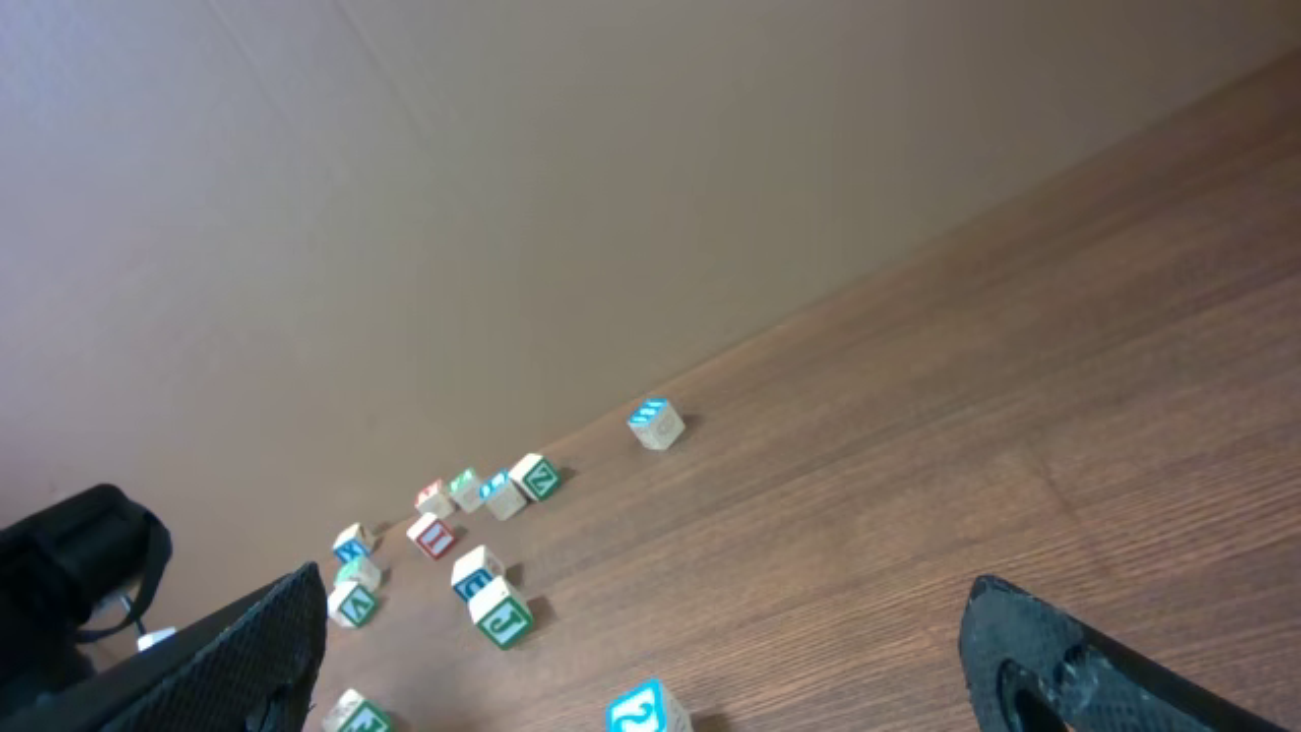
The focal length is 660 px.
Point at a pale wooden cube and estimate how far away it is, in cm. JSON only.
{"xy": [476, 568], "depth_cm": 49.4}
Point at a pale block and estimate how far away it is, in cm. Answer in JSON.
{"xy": [535, 474], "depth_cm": 59.6}
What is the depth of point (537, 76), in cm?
54.1
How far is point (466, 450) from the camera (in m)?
0.712
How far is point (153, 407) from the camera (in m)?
0.711
